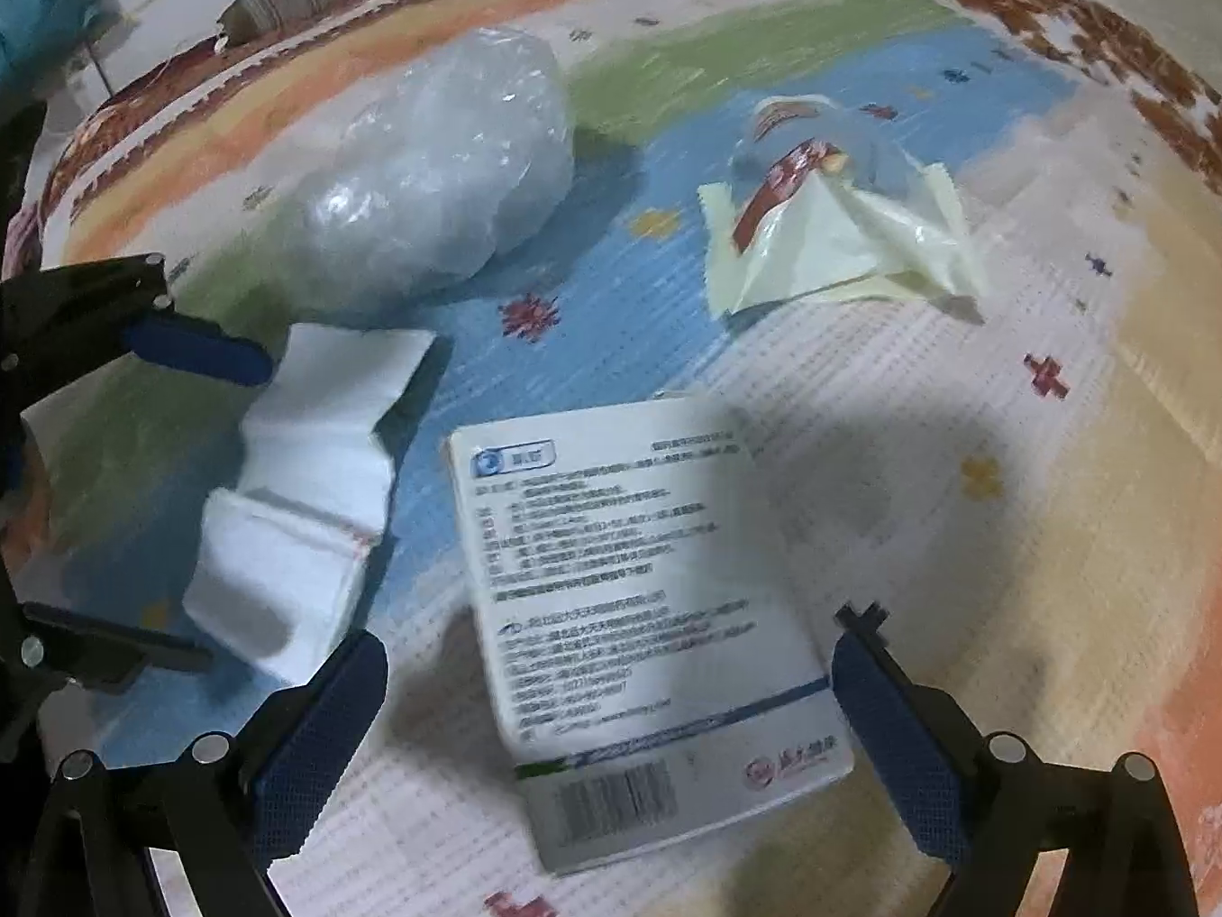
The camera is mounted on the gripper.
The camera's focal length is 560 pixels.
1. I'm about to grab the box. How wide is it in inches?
About 2.7 in
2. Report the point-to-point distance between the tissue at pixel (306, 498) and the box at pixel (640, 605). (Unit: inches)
About 4.0 in
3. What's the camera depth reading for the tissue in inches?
About 5.7 in
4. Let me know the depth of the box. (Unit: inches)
About 4.5 in
